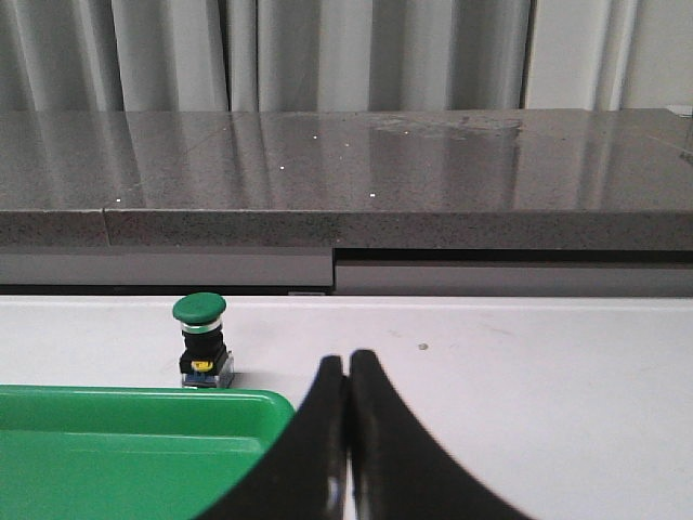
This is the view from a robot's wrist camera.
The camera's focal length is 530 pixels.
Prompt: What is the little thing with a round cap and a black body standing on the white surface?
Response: It looks like a push button with a green cap.

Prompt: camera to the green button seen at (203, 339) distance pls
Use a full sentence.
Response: From where the picture was taken, the green button seen at (203, 339) is about 389 millimetres away.

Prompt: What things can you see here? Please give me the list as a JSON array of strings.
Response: ["green tray", "green-topped button", "dark gripper fingers", "white work surface", "speckled stone-like surface", "grey vertical panels or curtains"]

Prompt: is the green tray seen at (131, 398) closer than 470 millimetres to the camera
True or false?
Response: true

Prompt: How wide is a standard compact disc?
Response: A standard compact disc is 120 mm in diameter.

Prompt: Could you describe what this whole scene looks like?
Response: A white work surface holds a green tray at the lower left, with a small green-topped, black-bodied object standing just behind it. Dark pointed gripper fingers reach in from the bottom of the view. Farther back there is a glossy speckled stone-like surface, with grey vertical panels or curtains behind it.

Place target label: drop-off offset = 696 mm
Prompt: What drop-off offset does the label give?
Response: The label gives a drop-off offset of 696 mm.

